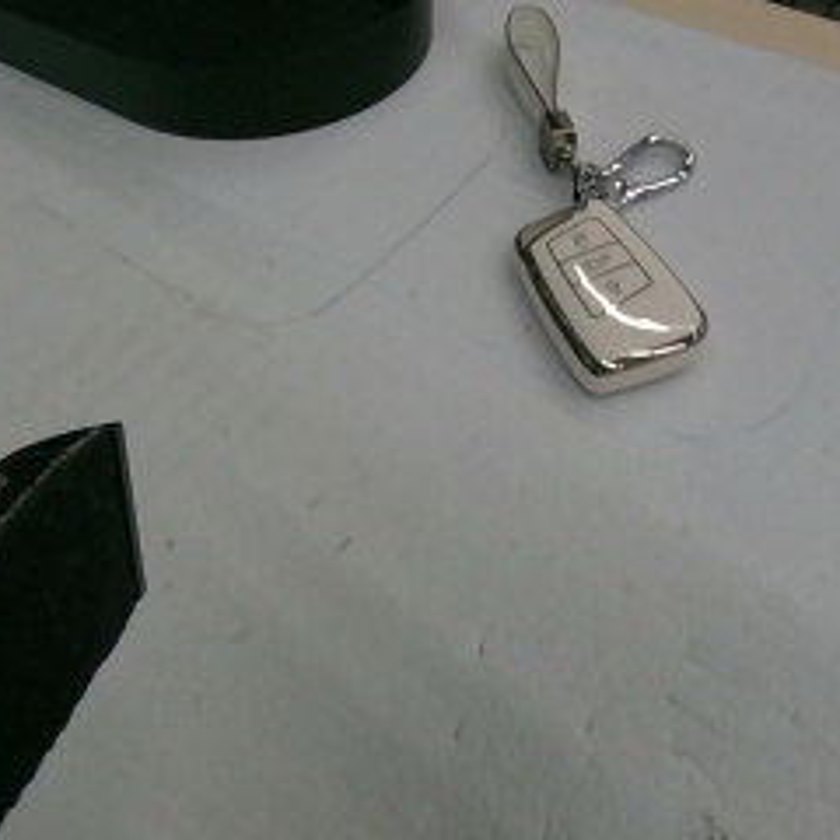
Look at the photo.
1. What's the minimum gripper opening that fits around the silver fob?
[1] 320 millimeters
[2] 160 millimeters
[3] 80 millimeters
[4] 40 millimeters
[4]
2. Estimate the distance between the camera and the silver fob.
[1] 102 millimeters
[2] 215 millimeters
[2]
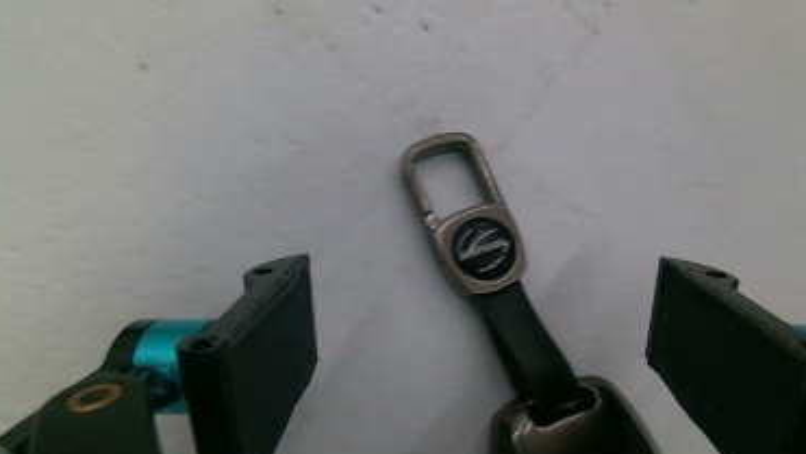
3. What's the minimum gripper opening that fits around the round dark emblem? A rough figure will do.
15 millimeters
4. Estimate the distance between the camera and the round dark emblem.
[1] 66 millimeters
[2] 22 millimeters
[3] 115 millimeters
[4] 38 millimeters
[3]
